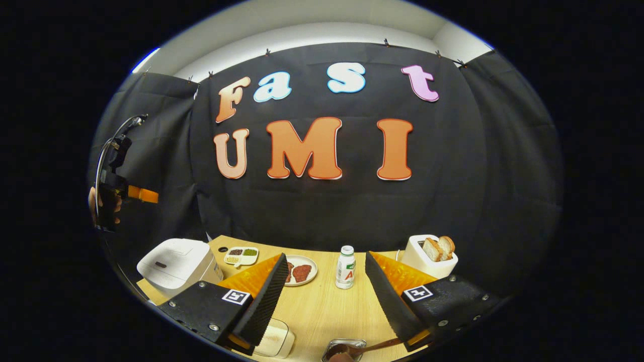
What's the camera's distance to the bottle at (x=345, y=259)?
The distance between the lens and the bottle at (x=345, y=259) is 41.3 centimetres.

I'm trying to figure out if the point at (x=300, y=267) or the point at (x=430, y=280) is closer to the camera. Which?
Between the point at (x=300, y=267) and the point at (x=430, y=280), the one more in the foreground is the point at (x=430, y=280).

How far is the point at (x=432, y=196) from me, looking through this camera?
The point at (x=432, y=196) has a depth from the camera of 62.9 centimetres.

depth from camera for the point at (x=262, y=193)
The point at (x=262, y=193) appears at a camera distance of 81.4 centimetres.

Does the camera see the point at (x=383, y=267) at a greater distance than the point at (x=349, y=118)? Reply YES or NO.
NO

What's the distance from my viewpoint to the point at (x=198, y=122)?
From the viewpoint of this photo, the point at (x=198, y=122) is 83.4 centimetres away.

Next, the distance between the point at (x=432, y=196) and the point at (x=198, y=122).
The vector from the point at (x=432, y=196) to the point at (x=198, y=122) has a length of 156.1 centimetres.

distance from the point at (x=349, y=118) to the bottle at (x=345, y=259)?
The 3D distance between the point at (x=349, y=118) and the bottle at (x=345, y=259) comes to 62.2 centimetres.

